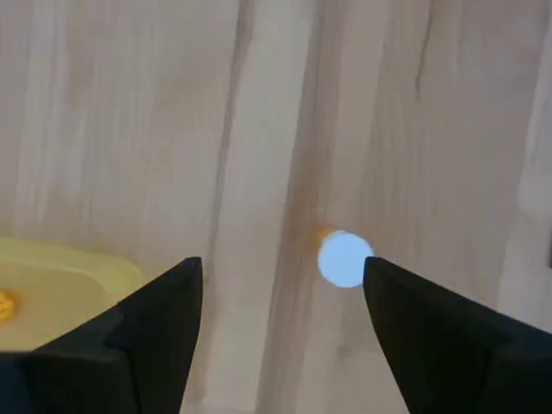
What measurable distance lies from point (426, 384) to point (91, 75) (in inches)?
10.13

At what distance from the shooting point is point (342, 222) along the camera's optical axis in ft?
0.794

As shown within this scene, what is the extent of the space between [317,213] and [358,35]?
11.5 cm

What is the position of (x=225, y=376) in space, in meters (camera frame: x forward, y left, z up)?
(0.247, 0.034, -0.114)

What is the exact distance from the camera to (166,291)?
0.264ft

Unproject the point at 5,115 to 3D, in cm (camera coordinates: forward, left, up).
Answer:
(24.3, 18.7, 6.3)

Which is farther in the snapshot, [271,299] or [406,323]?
[271,299]

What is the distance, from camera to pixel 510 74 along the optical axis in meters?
0.237

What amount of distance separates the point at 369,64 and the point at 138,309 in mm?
217

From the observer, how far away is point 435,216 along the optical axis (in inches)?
9.48

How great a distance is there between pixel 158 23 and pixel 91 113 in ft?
0.243

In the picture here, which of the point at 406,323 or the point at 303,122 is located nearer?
the point at 406,323

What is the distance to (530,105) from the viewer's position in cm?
23.7

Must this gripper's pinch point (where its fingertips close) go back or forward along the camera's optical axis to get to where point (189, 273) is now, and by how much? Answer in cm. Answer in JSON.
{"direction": "back", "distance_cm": 1.7}

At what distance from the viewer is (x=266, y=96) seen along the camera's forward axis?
9.43 inches

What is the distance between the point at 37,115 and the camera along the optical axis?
0.797 ft

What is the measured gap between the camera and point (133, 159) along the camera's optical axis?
9.55 inches

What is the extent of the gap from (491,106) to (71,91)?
0.271 metres

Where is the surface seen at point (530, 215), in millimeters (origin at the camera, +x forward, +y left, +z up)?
(240, -157, -5)

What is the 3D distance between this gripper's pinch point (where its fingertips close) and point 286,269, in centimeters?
13.6

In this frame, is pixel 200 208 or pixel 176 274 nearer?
pixel 176 274

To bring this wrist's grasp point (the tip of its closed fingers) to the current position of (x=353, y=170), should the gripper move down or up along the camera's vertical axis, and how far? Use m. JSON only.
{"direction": "up", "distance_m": 0.043}

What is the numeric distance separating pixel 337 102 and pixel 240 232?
103 millimetres

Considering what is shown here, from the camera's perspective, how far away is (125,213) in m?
0.244

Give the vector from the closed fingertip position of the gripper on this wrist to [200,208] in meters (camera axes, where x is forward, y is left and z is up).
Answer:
(0.133, 0.053, 0.019)
